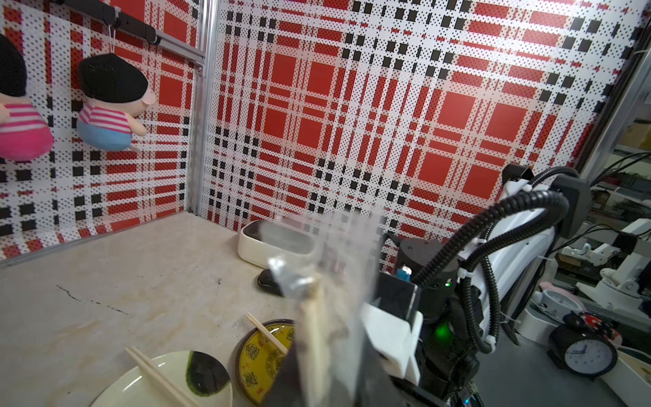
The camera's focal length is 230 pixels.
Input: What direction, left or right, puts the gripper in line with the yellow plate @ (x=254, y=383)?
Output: The answer is left.
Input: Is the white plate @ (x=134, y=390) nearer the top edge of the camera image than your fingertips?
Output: No.
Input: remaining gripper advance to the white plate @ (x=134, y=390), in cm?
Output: 9.1 cm or so.
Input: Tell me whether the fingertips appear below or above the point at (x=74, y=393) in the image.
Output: The fingertips appear above the point at (x=74, y=393) in the image.
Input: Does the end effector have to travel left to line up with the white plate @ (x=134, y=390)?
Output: yes
